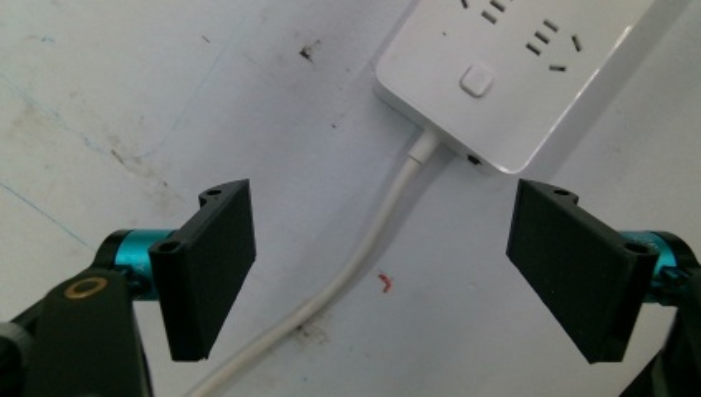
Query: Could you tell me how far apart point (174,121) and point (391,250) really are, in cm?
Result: Around 14.5 cm, point to point.
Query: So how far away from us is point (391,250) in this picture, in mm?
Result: That's 203 mm.
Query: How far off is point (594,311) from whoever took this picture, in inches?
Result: Point (594,311) sits about 3.0 in away.
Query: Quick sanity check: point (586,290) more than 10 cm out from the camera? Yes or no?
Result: no
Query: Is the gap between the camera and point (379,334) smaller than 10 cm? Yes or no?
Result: no
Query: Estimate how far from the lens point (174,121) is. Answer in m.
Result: It's about 0.206 m away.
